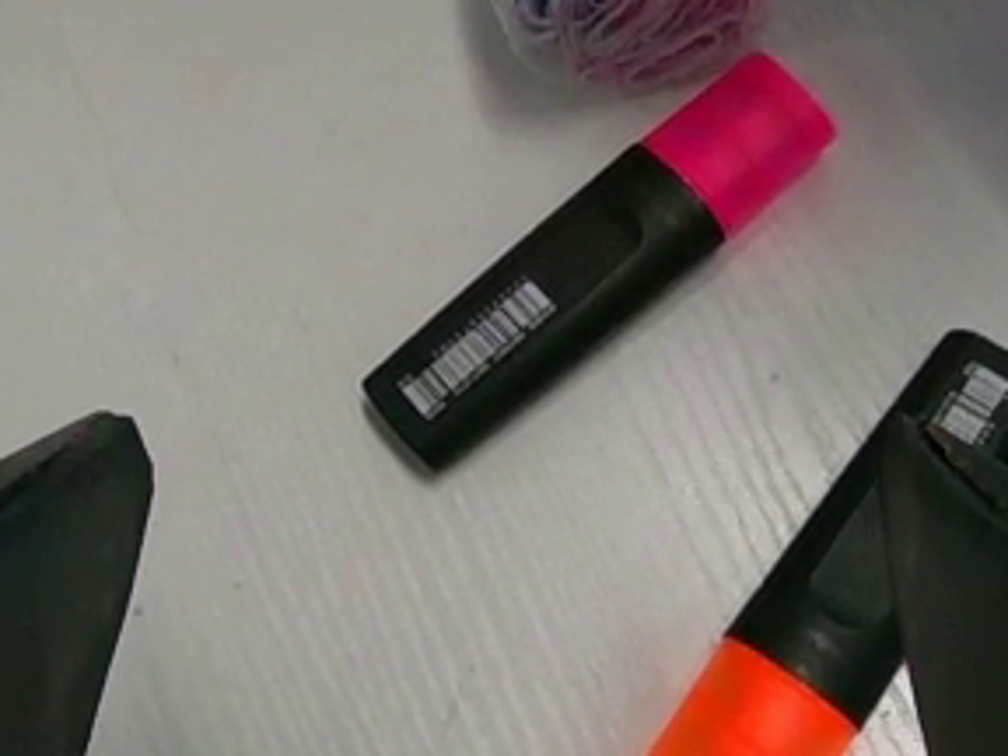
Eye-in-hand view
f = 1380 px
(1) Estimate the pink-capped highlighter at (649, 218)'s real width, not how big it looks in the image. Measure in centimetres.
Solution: Roughly 2.6 cm.
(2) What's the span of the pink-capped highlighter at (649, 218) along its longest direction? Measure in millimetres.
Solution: Roughly 105 mm.
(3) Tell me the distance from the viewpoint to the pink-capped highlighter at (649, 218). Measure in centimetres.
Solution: Roughly 26.5 cm.
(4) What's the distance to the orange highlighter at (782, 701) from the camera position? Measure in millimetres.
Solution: Roughly 226 mm.
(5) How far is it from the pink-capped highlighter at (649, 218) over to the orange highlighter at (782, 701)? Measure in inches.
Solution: Roughly 3.7 in.
